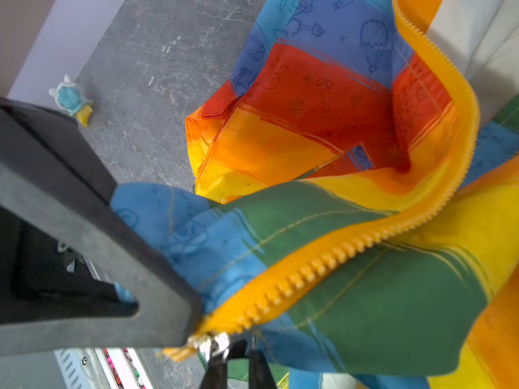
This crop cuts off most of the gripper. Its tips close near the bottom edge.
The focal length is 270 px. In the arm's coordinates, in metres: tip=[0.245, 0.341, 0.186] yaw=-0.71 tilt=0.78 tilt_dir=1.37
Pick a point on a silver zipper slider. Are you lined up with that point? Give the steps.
Silver zipper slider: at (213, 346)
Going straight down, the gripper lands at: (314, 306)
Gap right in the picture ≈ 0.004 m
Gap up in the picture ≈ 0.012 m, after correcting for the viewing angle (in raw pixels, the point is below the landing spot)
Picture right, in the arm's axes = (cos(yaw), sin(yaw)) = (cos(-0.71), sin(-0.71)) = (0.758, -0.652)
Picture up, in the arm's axes = (-sin(yaw), cos(yaw)) = (0.652, 0.758)
Move = gap right × picture right + gap up × picture up = 0.004 × (0.758, -0.652) + 0.012 × (0.652, 0.758) = (0.011, 0.006) m
Target = tip + move = (0.245, 0.341) + (0.011, 0.006) = (0.256, 0.347) m
Length of the move = √(0.011² + 0.006²) = 0.013 m
Lined up (within 0.02 m)? 0.013 < 0.02, so yes
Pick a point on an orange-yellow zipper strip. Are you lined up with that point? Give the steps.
Orange-yellow zipper strip: at (346, 248)
Going straight down, the gripper lands at: (314, 306)
Gap right in the picture ≈ 0.041 m
Gap up in the picture ≈ 0.037 m
Picture right, in the arm's axes = (cos(yaw), sin(yaw)) = (cos(-0.71), sin(-0.71)) = (0.758, -0.652)
Picture up, in the arm's axes = (-sin(yaw), cos(yaw)) = (0.652, 0.758)
Move = gap right × picture right + gap up × picture up = 0.041 × (0.758, -0.652) + 0.037 × (0.652, 0.758) = (0.055, 0.001) m
Target = tip + move = (0.245, 0.341) + (0.055, 0.001) = (0.300, 0.342) m
Length of the move = √(0.055² + 0.001²) = 0.055 m
Lined up (within 0.02 m)? 0.055 ≥ 0.02, so no
